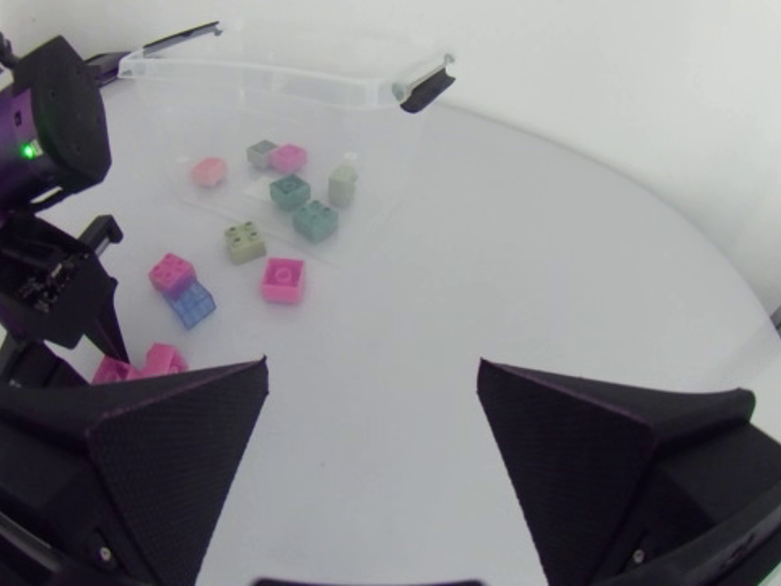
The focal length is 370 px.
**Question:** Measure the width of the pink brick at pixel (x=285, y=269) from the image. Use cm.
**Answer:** Best guess: 3.4 centimeters.

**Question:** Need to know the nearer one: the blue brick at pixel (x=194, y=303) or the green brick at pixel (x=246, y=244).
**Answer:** The blue brick is closest.

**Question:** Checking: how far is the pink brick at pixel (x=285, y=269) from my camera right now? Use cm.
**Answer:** About 29.8 centimeters from the camera.

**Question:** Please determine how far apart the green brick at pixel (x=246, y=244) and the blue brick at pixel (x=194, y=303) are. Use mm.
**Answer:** Straight line: 76 millimeters.

